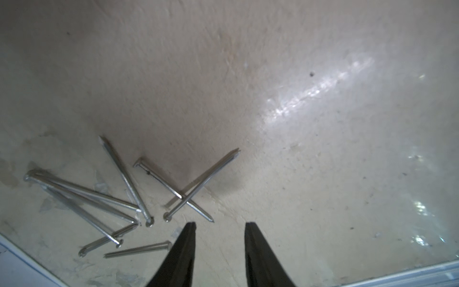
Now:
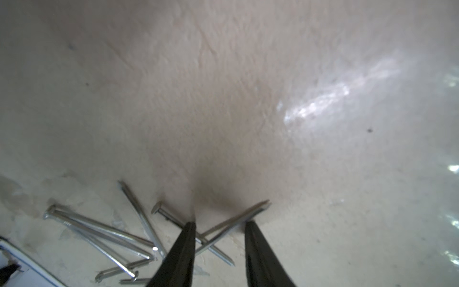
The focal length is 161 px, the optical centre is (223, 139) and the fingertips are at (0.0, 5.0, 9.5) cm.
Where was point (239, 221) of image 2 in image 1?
[214, 172]
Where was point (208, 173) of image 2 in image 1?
[183, 123]
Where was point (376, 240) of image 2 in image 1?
[329, 182]
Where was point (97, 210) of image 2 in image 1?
[80, 172]
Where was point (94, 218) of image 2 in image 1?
[76, 182]
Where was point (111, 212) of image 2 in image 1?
[94, 173]
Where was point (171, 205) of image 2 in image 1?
[151, 160]
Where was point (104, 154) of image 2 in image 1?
[86, 108]
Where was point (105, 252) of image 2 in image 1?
[88, 220]
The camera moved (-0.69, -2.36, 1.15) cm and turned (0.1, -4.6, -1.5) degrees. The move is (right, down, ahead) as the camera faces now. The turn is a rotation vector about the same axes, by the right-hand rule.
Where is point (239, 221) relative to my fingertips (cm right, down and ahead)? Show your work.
In image 1: (214, 172)
Lens distortion: small
Corrected for the turn = (214, 172) rotated by (-0.1, 4.6, 1.5) degrees = (226, 172)
Disparity in y = 172 - 221 = -49 px
Pixels from centre = 172 - 139 = 33 px
Depth = (focal length * move down - pixels from centre * move ahead) / disparity = (161 * (-2.36) - 33 * 1.15) / (-49) = (-379.96 - 37.95) / (-49) = -417.91 / (-49) = 8.5 cm
Right of the camera ~ 0.8 cm
Down from the camera ~ 4.1 cm
From the fingertips = (right, down, depth) - fingertips = (0.8, 4.1, 8.5) - (0.0, 5.0, 9.5) = (0.8, -0.9, -1.0) cm
Between the fingers? maybe
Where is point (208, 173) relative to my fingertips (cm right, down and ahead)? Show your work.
In image 1: (183, 123)
Lens distortion: small
Corrected for the turn = (183, 123) rotated by (-0.1, 4.6, 1.5) degrees = (197, 123)
Disparity in y = 123 - 173 = -50 px
Pixels from centre = 123 - 139 = -16 px
Depth = (focal length * move down - pixels from centre * move ahead) / disparity = (161 * (-2.36) - (-16) * 1.15) / (-50) = (-379.96 - (-18.4)) / (-50) = -361.56 / (-50) = 7.2 cm
Right of the camera = (x - centre x) * depth / focal length = (208 - 223) * 7.2 / 161 = -0.7 cm
Down from the camera = (y - centre y) * depth / focal length = (173 - 139) * 7.2 / 161 = 1.5 cm
From the fingertips = (right, down, depth) - fingertips = (-0.7, 1.5, 7.2) - (0.0, 5.0, 9.5) = (-0.7, -3.5, -2.3) cm
Between the fingers? no
